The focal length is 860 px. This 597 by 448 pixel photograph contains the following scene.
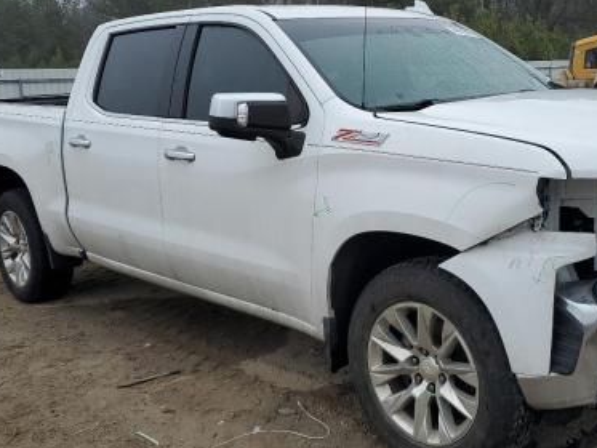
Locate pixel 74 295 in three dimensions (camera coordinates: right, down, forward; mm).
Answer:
(-1646, 525, 6475)

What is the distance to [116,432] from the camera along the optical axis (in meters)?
4.08

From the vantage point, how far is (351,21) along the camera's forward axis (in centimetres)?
438

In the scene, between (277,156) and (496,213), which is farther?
(277,156)

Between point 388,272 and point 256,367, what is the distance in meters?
1.58

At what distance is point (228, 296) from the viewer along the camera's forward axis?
4.36 metres

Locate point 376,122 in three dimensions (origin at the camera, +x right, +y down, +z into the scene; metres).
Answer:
(0.32, -0.41, 3.43)

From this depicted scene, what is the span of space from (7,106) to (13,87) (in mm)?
29069

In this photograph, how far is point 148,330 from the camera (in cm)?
555

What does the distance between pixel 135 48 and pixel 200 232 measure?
4.52ft

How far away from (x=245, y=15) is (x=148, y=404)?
2.01 metres

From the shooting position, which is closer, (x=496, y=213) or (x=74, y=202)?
(x=496, y=213)

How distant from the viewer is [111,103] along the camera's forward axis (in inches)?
202

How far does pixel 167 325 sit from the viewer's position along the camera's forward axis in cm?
560

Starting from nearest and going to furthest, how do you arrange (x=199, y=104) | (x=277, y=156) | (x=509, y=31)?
(x=277, y=156), (x=199, y=104), (x=509, y=31)

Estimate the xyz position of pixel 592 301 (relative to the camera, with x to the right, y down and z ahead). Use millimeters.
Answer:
(982, 259, 2802)

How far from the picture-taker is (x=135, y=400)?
4.43 meters

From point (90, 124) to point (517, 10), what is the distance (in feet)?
194

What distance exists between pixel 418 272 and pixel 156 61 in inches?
90.3

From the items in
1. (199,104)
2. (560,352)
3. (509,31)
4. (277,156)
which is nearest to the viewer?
(560,352)

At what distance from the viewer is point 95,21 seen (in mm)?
53533

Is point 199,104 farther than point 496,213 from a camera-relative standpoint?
Yes

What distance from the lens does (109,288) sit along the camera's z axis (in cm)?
661
